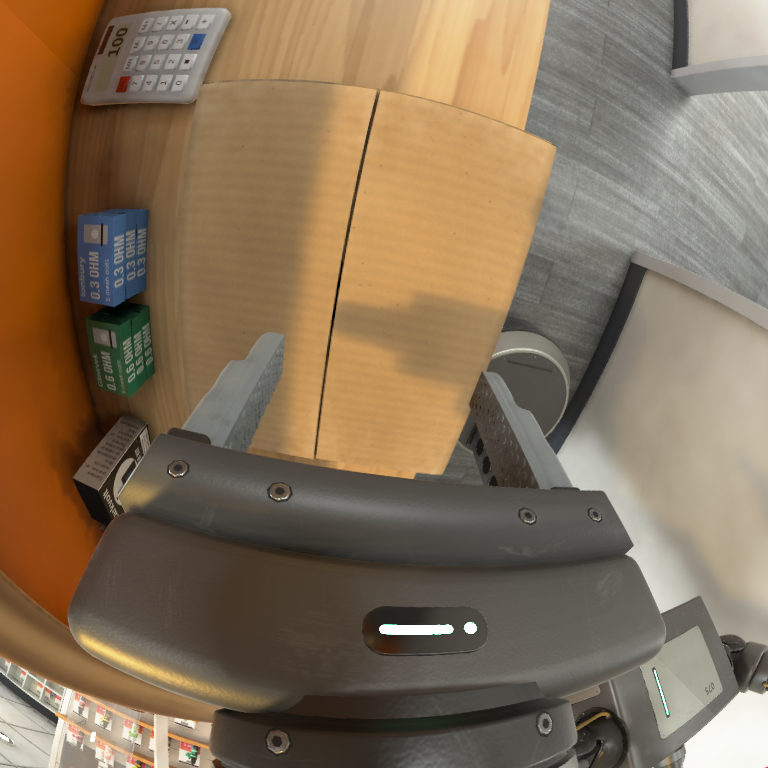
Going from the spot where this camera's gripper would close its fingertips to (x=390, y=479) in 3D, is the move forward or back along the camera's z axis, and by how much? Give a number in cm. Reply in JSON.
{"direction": "back", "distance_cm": 8.7}

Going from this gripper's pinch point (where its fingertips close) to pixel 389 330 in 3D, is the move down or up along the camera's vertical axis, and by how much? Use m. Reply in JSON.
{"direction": "up", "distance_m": 0.028}

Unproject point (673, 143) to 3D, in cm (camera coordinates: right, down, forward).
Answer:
(125.0, -103.9, 79.3)

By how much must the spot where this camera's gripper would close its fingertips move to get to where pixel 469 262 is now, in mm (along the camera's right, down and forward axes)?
(51, -66, 34)

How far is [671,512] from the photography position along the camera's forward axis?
0.764 m

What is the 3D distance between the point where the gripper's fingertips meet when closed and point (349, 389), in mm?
82

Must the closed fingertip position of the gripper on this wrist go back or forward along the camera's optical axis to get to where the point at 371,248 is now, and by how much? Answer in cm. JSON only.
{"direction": "forward", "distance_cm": 2.9}

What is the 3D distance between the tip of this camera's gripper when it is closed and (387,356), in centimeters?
6.7

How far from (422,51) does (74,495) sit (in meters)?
0.636

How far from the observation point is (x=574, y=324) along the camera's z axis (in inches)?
49.47

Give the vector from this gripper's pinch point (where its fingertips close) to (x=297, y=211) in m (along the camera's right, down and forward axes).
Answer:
(-0.048, -0.091, 0.016)

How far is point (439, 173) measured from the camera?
0.522 feet

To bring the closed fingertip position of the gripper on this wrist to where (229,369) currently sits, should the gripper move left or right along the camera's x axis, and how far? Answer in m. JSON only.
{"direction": "left", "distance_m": 0.053}

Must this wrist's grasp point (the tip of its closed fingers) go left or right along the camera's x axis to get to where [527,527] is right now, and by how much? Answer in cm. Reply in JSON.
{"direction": "right", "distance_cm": 3.0}

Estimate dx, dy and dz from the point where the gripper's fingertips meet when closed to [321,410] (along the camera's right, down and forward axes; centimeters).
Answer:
(-4.5, 2.5, 9.3)

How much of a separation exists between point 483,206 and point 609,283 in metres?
1.370

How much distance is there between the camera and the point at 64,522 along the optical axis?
0.277 m

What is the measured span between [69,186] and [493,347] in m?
0.454

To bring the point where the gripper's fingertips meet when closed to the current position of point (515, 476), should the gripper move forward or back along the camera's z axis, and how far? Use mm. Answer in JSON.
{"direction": "back", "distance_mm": 46}

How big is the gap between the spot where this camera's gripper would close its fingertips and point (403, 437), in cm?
11.3
